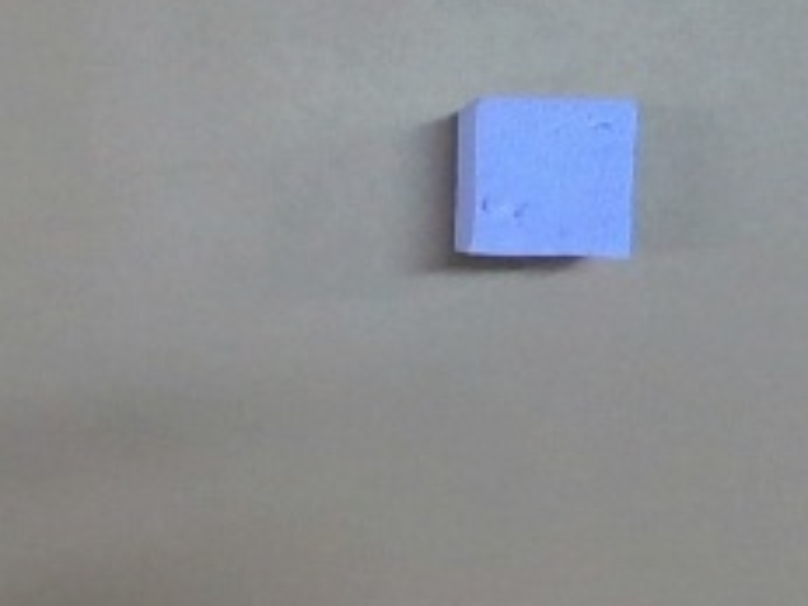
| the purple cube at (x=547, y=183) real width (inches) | 2.6 |
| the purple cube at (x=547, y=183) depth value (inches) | 20.1 |
